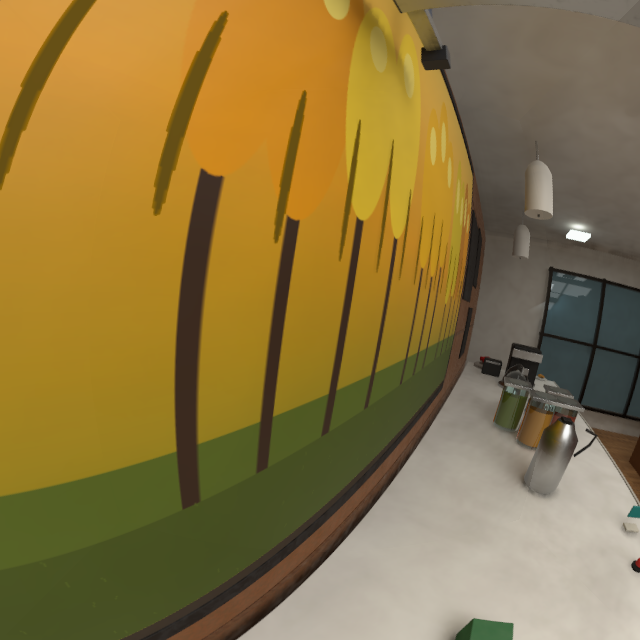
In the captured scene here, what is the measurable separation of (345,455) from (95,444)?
598 mm

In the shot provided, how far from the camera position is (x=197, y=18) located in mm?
165

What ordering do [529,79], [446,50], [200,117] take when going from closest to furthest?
[200,117], [446,50], [529,79]

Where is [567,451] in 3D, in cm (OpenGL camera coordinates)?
(123.5, -65.6, -100.1)

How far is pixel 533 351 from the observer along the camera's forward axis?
10.224 ft

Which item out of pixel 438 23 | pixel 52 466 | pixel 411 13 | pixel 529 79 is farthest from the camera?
pixel 529 79

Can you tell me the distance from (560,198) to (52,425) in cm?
447.9

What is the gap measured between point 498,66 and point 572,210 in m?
2.870

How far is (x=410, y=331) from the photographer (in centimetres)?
92.3

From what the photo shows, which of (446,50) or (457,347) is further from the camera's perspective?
(457,347)

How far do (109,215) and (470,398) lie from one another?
305.8 cm

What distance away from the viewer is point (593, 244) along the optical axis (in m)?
3.642

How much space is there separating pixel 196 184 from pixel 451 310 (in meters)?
1.676

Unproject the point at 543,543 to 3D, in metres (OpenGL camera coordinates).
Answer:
(0.929, -0.929, -0.717)

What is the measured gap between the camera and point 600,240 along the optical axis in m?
3.326

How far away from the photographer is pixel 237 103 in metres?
0.245

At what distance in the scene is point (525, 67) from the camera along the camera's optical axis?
106.2 centimetres

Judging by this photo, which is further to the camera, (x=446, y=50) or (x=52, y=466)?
(x=446, y=50)

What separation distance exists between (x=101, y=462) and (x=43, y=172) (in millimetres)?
248

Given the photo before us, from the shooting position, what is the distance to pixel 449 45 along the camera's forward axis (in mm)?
1147

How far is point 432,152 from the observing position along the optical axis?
84.4 cm

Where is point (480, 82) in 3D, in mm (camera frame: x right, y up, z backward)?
(1150, 1702, -1403)

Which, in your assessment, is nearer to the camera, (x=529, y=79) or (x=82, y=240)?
(x=82, y=240)
